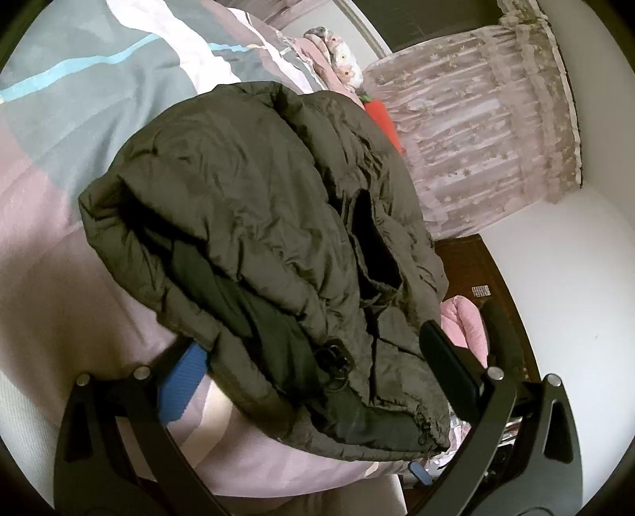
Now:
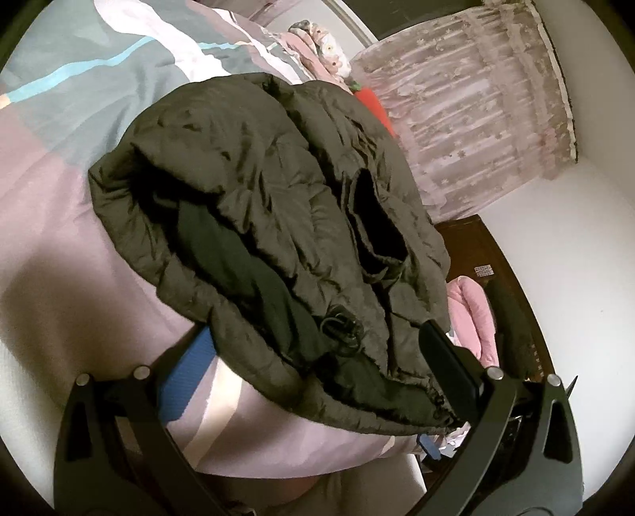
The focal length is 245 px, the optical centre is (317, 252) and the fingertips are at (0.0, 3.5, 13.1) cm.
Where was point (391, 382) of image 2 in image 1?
[374, 411]
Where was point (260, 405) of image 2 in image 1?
[251, 432]
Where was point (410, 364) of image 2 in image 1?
[392, 393]
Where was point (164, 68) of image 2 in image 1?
[167, 70]
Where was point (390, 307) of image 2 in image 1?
[378, 332]
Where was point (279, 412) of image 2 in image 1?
[269, 441]
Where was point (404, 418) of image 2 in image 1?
[386, 447]
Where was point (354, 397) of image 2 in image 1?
[336, 433]
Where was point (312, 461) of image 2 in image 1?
[294, 485]
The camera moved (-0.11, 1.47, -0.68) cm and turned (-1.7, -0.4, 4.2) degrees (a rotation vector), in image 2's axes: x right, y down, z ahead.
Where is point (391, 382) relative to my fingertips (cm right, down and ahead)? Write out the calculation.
Same point in image 1: (374, 411)
Lens distortion: too large to triangulate
Estimated depth: about 19.2 cm
Right of the camera: about 6.7 cm
Down from the camera: about 11.8 cm
Offset = (right, down, depth) - fingertips = (6.7, 11.8, 19.2) - (0.0, 3.5, 13.1) = (6.7, 8.3, 6.1) cm
Between the fingers? no
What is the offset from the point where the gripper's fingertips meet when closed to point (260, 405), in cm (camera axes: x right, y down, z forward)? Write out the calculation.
Same point in image 1: (251, 432)
Lens distortion: too large to triangulate
Estimated depth: about 11.1 cm
Right of the camera: about -3.1 cm
Down from the camera: about 8.3 cm
Offset = (right, down, depth) - fingertips = (-3.1, 8.3, 11.1) - (0.0, 3.5, 13.1) = (-3.1, 4.8, -2.0) cm
Between the fingers? no
